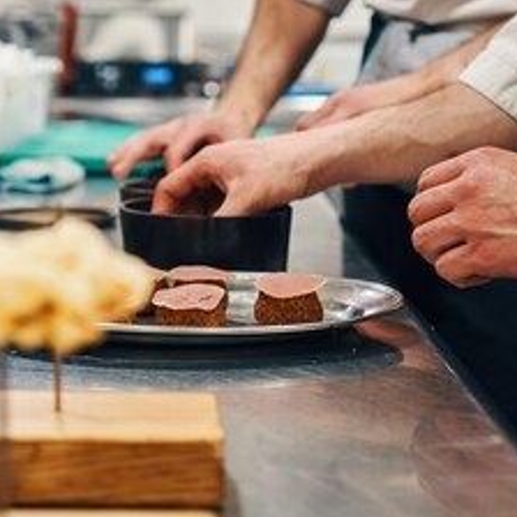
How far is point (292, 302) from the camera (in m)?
1.15
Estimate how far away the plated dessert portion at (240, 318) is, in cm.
115.0
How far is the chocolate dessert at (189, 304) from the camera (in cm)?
113.5
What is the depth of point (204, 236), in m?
1.38
